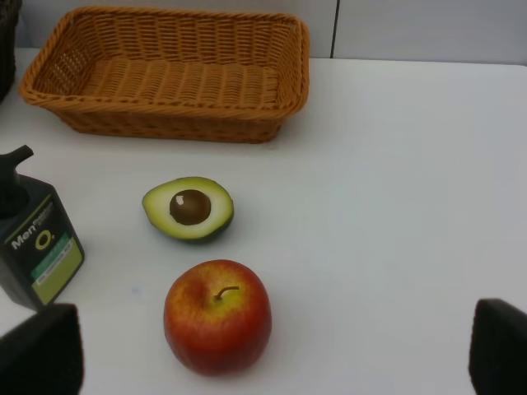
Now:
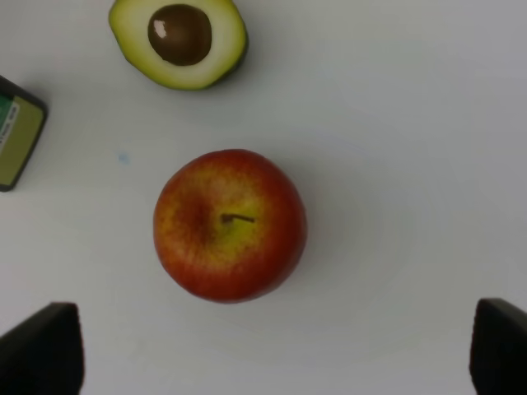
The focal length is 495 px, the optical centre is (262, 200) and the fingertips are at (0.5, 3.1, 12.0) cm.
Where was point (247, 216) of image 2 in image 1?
[234, 286]
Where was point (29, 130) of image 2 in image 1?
[71, 265]
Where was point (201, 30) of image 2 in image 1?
[205, 203]
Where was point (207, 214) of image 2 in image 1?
[205, 293]
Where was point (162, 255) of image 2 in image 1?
[170, 319]
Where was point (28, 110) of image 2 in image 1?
[75, 251]
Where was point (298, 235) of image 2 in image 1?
[267, 314]
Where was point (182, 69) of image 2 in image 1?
[189, 227]
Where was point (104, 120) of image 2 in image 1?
[125, 266]
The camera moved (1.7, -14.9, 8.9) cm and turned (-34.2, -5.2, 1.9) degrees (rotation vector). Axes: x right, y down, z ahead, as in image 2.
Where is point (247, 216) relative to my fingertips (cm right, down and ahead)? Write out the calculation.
In image 1: (234, 286)
Lens distortion: small
Corrected for the turn = (234, 286) rotated by (34.2, 5.2, -1.9) degrees = (278, -24)
Disparity in y = -24 - 216 = -240 px
Pixels from centre = -24 - 200 = -224 px
Depth = (focal length × move down - pixels from centre × move ahead) / disparity = (495 × (-14.9) - (-224) × 8.9) / (-240) = (-7375.5 - (-1993.6)) / (-240) = -5381.9 / (-240) = 22.4 cm
Right of the camera = (x - centre x) × depth / focal length = (247 - 262) × 22.4 / 495 = -0.7 cm
Down from the camera = (y - centre y) × depth / focal length = (216 - 200) × 22.4 / 495 = 0.7 cm
From the fingertips = (right, down, depth) - fingertips = (-0.7, 0.7, 22.4) - (0.5, 3.1, 12.0) = (-1.2, -2.4, 10.4) cm
Between the fingers? no
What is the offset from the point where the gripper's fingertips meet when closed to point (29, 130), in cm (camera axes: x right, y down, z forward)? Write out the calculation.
In image 1: (71, 265)
Lens distortion: small
Corrected for the turn = (71, 265) rotated by (34.2, 5.2, -1.9) degrees = (102, -40)
Disparity in y = -40 - 130 = -170 px
Pixels from centre = -40 - 200 = -240 px
Depth = (focal length × move down - pixels from centre × move ahead) / disparity = (495 × (-14.9) - (-240) × 8.9) / (-170) = (-7375.5 - (-2136)) / (-170) = -5239.5 / (-170) = 30.8 cm
Right of the camera ≈ -14.3 cm
Down from the camera ≈ -4.3 cm
From the fingertips = (right, down, depth) - fingertips = (-14.3, -4.3, 30.8) - (0.5, 3.1, 12.0) = (-14.8, -7.4, 18.8) cm
Between the fingers? no
